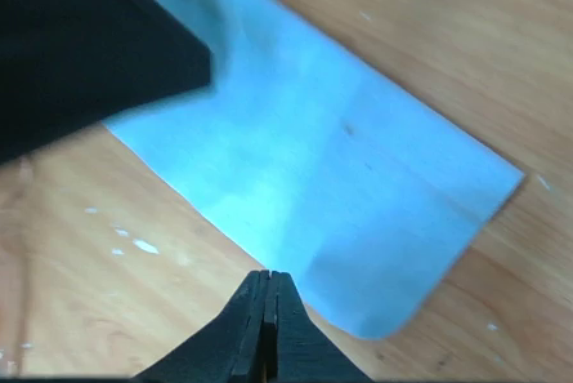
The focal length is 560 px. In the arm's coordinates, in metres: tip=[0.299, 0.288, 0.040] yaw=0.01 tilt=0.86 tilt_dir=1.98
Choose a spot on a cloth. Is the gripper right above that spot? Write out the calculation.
Cloth: at (318, 178)
Spot straight below the gripper: (302, 271)
Error right in the picture ≈ 0.005 m
Error up in the picture ≈ 0.028 m
Picture right, in the arm's axes = (cos(yaw), sin(yaw)) = (cos(0.01), sin(0.01)) = (1.000, 0.010)
Picture up, in the arm's axes = (-sin(yaw), cos(yaw)) = (-0.010, 1.000)
Move = error right · picture right + error up · picture up = 0.005 · (1.000, 0.010) + 0.028 · (-0.010, 1.000) = (0.005, 0.028) m
Target = tip + move = (0.299, 0.288) + (0.005, 0.028) = (0.304, 0.316) m
Distance to move = √(0.005² + 0.028²) = 0.028 m
Lined up (within 0.02 m)? 0.028 ≥ 0.02, so no
